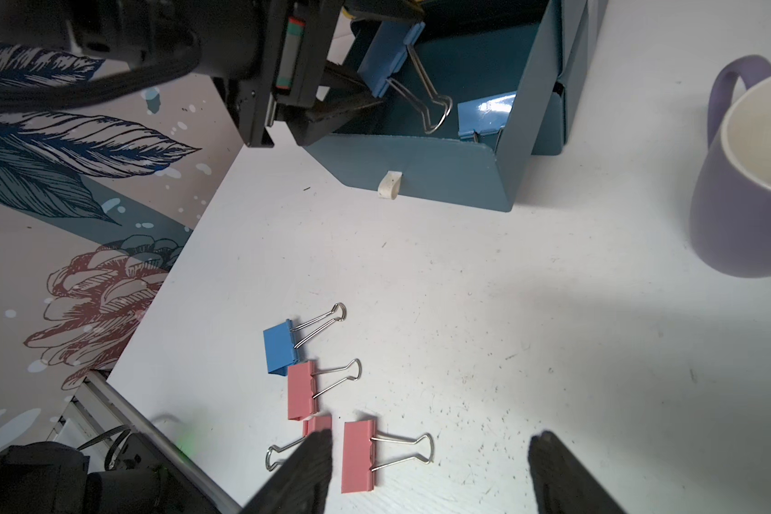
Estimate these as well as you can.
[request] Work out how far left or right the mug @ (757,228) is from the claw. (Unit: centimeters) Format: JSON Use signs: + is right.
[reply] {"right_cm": 18}
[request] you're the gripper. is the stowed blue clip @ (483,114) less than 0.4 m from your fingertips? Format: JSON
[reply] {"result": true}
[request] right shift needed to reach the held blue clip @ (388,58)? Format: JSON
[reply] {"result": false}
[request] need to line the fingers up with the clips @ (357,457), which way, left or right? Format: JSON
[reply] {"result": "left"}
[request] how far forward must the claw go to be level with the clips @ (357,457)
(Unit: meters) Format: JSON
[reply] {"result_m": 0.11}
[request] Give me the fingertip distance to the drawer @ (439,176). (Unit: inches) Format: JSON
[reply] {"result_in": 7}
